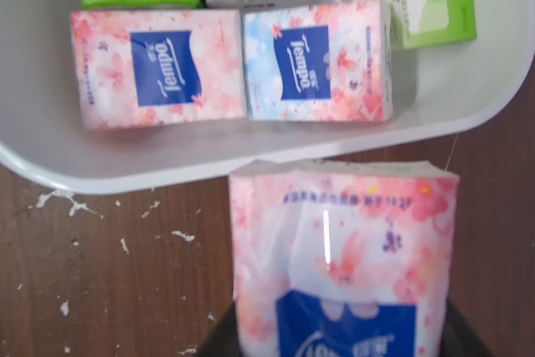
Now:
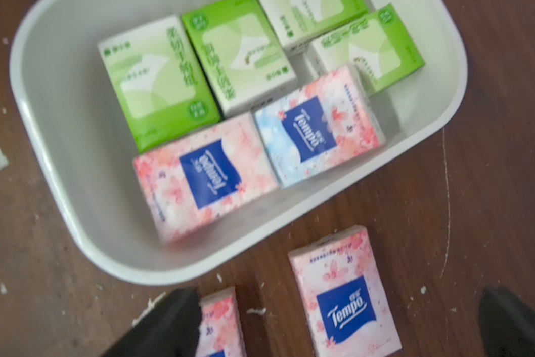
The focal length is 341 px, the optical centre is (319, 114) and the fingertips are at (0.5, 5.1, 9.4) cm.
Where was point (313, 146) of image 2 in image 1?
[301, 87]
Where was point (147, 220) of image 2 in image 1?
[73, 94]
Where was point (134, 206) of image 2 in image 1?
[63, 72]
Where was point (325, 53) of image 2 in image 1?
out of view
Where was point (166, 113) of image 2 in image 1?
out of view
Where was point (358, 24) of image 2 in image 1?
out of view
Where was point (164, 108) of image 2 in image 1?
out of view
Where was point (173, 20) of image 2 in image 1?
out of view
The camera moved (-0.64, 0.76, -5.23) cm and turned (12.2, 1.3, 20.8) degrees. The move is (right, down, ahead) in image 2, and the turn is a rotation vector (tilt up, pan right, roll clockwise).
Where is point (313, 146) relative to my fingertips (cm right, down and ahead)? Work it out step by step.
Match in image 1: (301, 87)
Lens distortion: small, but non-square pixels can throw off triangulation
Depth ≈ 22.2 cm
Right of the camera ≈ -0.4 cm
Down from the camera ≈ 1.9 cm
From the fingertips = (right, down, depth) - fingertips = (-0.4, 1.9, 22.2) - (0.5, 5.1, 9.4) = (-0.9, -3.2, 12.8) cm
Would closing now pinch that exact spot? no
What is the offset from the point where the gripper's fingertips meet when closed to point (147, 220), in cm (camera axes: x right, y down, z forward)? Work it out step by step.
Match in image 1: (73, 94)
Lens distortion: small
With the camera's turn undone = (73, 94) rotated by (-12.2, -1.3, -20.8) degrees = (74, 262)
Shift in x = 74 - 147 = -73 px
Pixels from centre = 74 - 319 = -245 px
Depth = (focal length · move right - pixels from centre · move ahead) / shift = (341 · (-0.64) - (-245) · (-5.23)) / (-73) = (-218.24 - 1281.35) / (-73) = -1499.59 / (-73) = 20.5 cm
Right of the camera ≈ -10.4 cm
Down from the camera ≈ 5.9 cm
From the fingertips = (right, down, depth) - fingertips = (-10.4, 5.9, 20.5) - (0.5, 5.1, 9.4) = (-10.9, 0.8, 11.1) cm
Would closing now pinch that exact spot? no
